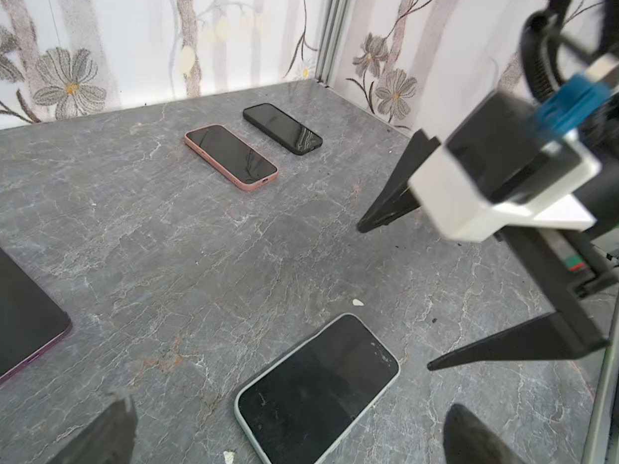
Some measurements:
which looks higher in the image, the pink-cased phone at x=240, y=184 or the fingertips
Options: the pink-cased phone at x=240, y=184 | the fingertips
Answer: the pink-cased phone at x=240, y=184
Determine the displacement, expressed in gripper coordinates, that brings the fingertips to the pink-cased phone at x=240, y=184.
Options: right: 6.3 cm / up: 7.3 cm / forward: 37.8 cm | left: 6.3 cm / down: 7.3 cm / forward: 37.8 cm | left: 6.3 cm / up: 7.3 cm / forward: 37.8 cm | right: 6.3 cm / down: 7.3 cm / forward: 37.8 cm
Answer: left: 6.3 cm / down: 7.3 cm / forward: 37.8 cm
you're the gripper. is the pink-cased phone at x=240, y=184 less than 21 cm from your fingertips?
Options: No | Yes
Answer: No
